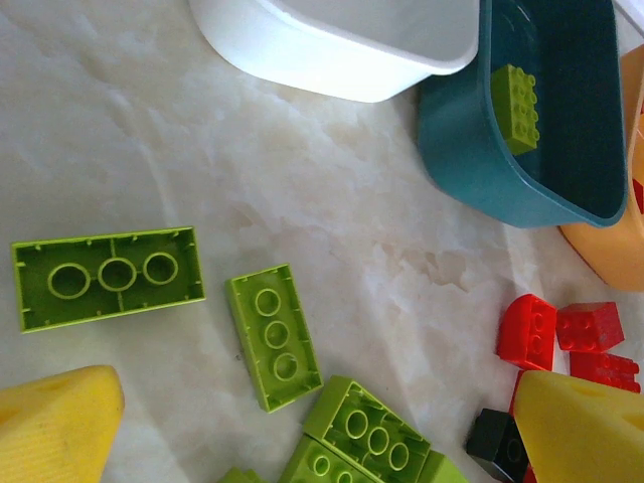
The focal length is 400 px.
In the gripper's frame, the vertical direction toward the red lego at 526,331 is down.
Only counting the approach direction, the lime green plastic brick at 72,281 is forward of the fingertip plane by 5.6 cm.
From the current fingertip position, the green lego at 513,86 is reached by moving 15.4 cm to the right, 4.9 cm up and 26.6 cm forward.
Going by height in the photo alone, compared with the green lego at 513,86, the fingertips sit lower.
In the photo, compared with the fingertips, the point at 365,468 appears lower.
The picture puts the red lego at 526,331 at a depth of 26.8 cm.
